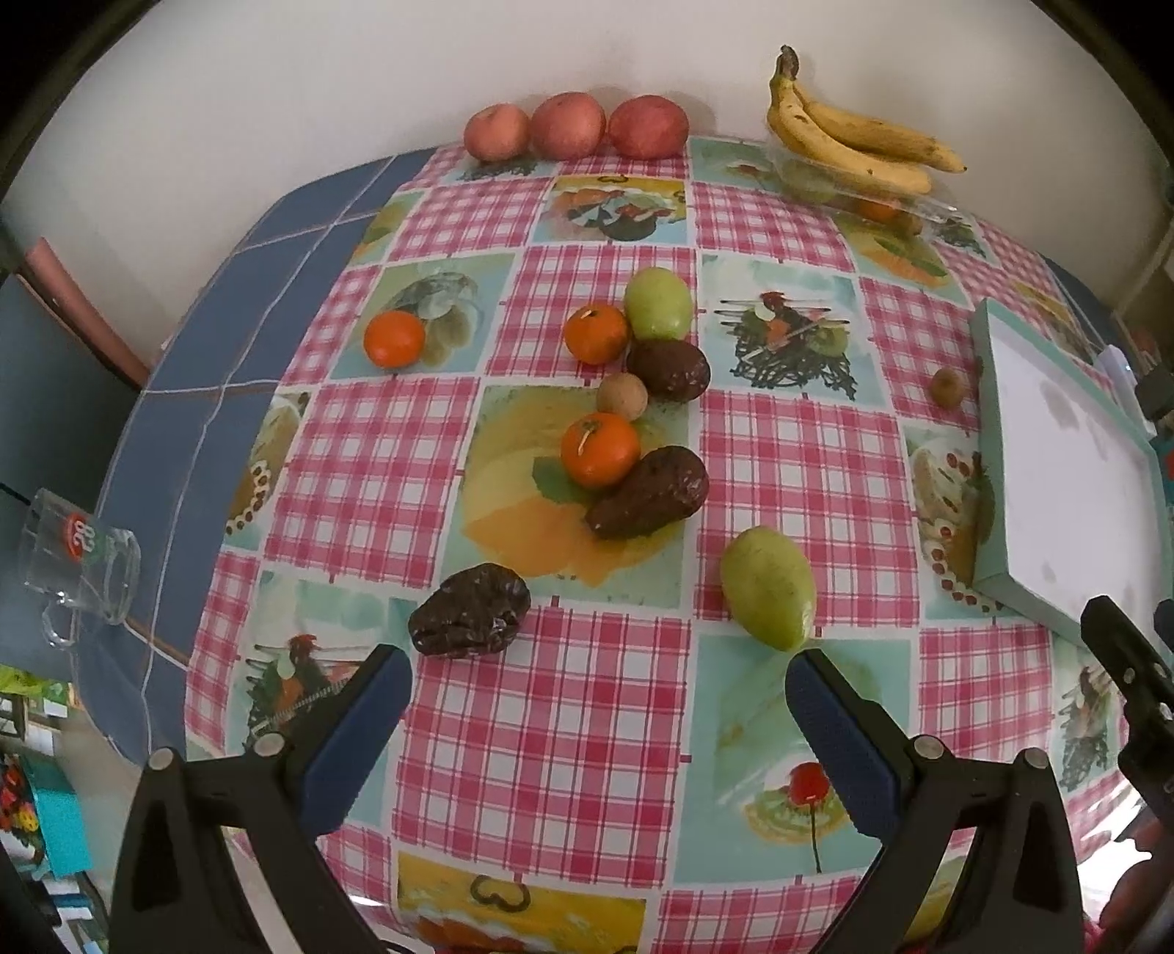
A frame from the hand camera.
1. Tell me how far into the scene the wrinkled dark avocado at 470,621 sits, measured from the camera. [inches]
6.7 inches.
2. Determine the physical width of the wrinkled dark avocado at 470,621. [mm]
35 millimetres.
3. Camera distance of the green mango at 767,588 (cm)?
16.3 centimetres.
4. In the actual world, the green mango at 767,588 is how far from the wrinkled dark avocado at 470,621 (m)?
0.117 metres.
